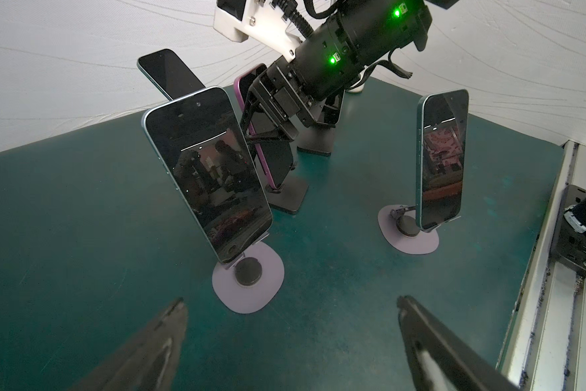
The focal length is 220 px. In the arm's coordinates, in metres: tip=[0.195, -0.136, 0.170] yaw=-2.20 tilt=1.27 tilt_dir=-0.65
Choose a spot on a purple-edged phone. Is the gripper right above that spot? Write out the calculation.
Purple-edged phone: at (274, 152)
Spot straight below the gripper: (281, 379)
Error right in the picture ≈ -0.016 m
Error up in the picture ≈ 0.221 m
Picture right, in the arm's axes = (cos(yaw), sin(yaw)) = (cos(-2.20), sin(-2.20)) = (-0.589, -0.808)
Picture up, in the arm's axes = (-sin(yaw), cos(yaw)) = (0.808, -0.589)
Move = error right × picture right + error up × picture up = -0.016 × (-0.589, -0.808) + 0.221 × (0.808, -0.589) = (0.188, -0.117) m
Target = tip + move = (0.195, -0.136) + (0.188, -0.117) = (0.383, -0.253) m
Distance to move = √(0.188² + (-0.117)²) = 0.221 m
Lined up (within 0.02 m)? 0.221 ≥ 0.02, so no
